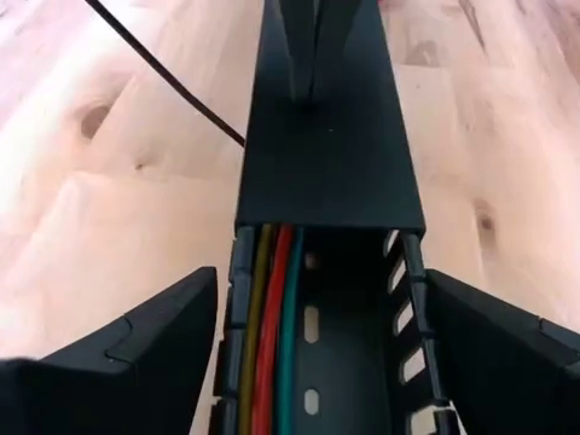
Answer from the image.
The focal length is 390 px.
The estimated depth of the point at <133, 371> from the camera is 57 millimetres.
The distance from the camera to the matt black plastic duct at <326, 158> is 123 millimetres.
The depth at the pale wooden table at <44, 181> is 168 millimetres.
